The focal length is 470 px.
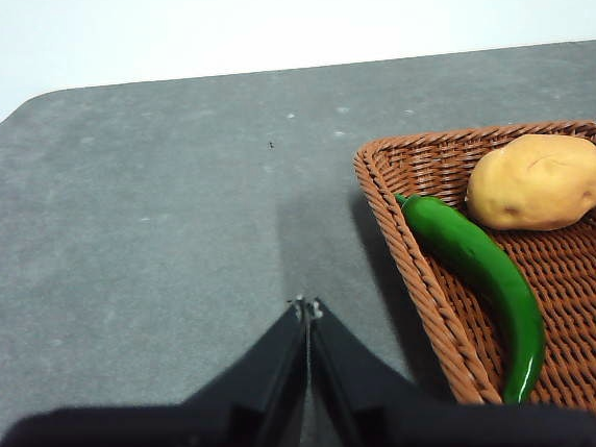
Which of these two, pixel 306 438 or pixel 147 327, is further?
pixel 147 327

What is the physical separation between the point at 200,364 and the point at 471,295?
160mm

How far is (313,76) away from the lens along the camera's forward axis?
671 mm

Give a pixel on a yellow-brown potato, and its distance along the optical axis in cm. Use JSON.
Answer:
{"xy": [539, 181], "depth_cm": 28.9}

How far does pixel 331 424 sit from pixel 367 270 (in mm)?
231

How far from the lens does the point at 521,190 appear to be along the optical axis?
29.1 centimetres

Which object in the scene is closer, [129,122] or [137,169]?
[137,169]

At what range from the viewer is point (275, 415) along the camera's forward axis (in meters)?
0.08

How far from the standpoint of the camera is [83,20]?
0.64m

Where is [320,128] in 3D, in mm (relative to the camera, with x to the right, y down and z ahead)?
(25, -104, 518)

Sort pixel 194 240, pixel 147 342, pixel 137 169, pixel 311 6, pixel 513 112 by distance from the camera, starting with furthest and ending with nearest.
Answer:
pixel 311 6, pixel 513 112, pixel 137 169, pixel 194 240, pixel 147 342

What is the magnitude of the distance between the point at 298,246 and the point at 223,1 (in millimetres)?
441

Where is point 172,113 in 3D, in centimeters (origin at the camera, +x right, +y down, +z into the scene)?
(-15.5, -13.6, 58.7)

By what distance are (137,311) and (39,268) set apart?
9.8 centimetres

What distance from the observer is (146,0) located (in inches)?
24.81

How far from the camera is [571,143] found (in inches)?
12.00

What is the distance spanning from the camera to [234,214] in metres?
0.39

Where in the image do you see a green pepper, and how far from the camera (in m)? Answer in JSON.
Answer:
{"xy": [482, 274], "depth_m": 0.262}

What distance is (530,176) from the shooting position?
0.29 metres
